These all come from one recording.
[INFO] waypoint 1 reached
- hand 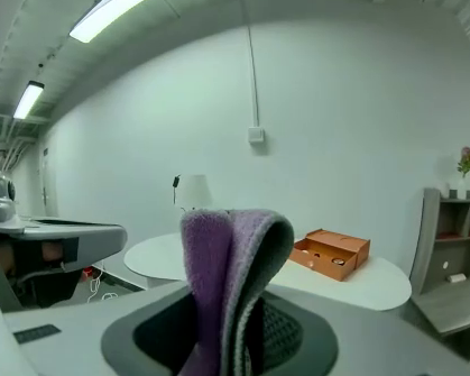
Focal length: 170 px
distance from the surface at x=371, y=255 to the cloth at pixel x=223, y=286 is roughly 852 mm
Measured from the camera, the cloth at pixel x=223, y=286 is 79 mm away.
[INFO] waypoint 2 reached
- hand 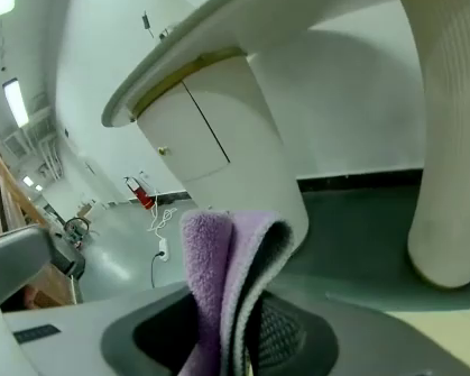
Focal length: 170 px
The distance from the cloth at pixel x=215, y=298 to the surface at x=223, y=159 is 367 mm.
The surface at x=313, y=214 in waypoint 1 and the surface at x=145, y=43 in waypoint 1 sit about 2082 mm from each other.
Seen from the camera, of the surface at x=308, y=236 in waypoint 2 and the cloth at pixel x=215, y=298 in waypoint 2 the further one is the surface at x=308, y=236 in waypoint 2.
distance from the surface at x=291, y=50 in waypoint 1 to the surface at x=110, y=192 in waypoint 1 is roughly 1911 mm
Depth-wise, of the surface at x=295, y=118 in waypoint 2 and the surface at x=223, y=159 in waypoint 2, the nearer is the surface at x=223, y=159 in waypoint 2.
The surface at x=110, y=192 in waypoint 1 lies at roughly 1415 mm from the camera.
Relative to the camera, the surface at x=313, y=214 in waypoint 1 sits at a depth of 938 mm.
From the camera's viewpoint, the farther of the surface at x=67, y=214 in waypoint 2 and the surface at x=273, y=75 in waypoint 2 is the surface at x=67, y=214 in waypoint 2.
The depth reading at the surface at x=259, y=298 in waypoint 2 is 79 mm.
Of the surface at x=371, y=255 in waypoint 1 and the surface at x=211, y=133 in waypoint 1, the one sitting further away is the surface at x=211, y=133 in waypoint 1.
